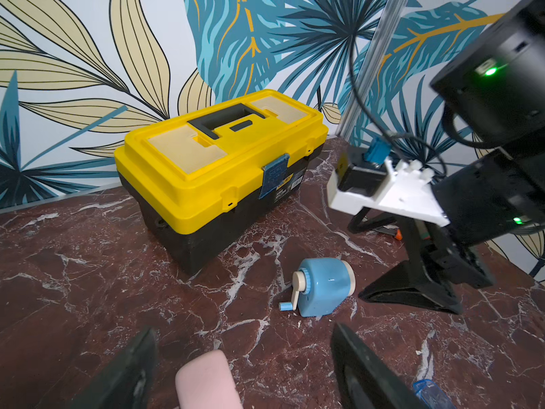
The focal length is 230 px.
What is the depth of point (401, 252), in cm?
47.1
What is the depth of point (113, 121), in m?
0.45
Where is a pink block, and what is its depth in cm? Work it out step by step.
Position in the image: (204, 382)
Opposite edges: (177, 396), (232, 378)
Size in pixels = sqrt((232 - 177)^2 + (396 - 378)^2) = 58 px
True size: about 5.3 cm
Depth = focal length * true size / size in pixels = 230 * 5.3 / 58 = 21.0 cm
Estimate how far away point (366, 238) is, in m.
0.48
